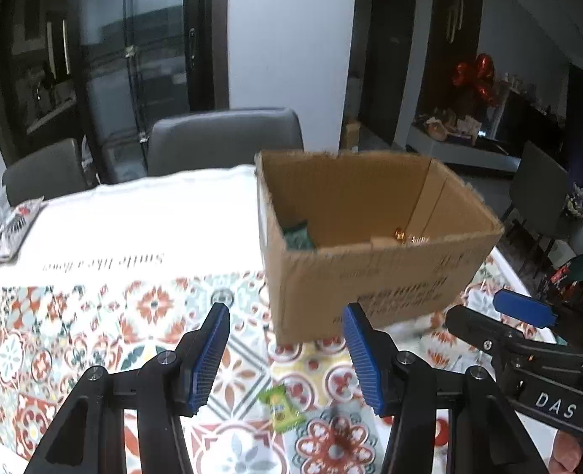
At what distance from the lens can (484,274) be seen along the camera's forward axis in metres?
0.348

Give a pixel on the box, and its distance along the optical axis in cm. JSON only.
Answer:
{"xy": [369, 289], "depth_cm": 20.1}

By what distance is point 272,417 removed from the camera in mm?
199

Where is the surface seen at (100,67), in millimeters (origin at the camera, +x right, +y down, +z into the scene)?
(-975, -884, 838)

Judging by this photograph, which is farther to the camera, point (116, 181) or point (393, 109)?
point (393, 109)

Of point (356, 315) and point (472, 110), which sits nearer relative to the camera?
point (356, 315)

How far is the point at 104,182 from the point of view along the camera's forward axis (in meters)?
1.256

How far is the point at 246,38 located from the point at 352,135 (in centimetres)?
78.3

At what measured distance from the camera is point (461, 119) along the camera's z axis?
6.578 feet

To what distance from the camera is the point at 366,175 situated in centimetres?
29.6

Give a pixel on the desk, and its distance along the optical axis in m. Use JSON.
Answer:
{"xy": [129, 217], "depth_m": 0.411}

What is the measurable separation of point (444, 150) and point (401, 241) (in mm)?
2119

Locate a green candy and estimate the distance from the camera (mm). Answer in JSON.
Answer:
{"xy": [281, 409], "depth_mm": 202}

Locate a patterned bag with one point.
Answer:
(11,226)

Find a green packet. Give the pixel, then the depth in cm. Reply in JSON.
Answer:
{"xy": [299, 234], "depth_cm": 30.5}

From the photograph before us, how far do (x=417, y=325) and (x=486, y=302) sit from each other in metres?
0.147

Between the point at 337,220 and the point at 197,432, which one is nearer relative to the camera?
the point at 197,432

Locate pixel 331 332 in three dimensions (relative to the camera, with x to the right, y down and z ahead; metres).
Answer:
(0.042, 0.098, 0.252)

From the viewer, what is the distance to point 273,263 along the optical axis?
0.195 metres

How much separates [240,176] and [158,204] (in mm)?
175

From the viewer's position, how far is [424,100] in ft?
6.474

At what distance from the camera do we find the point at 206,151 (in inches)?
21.69
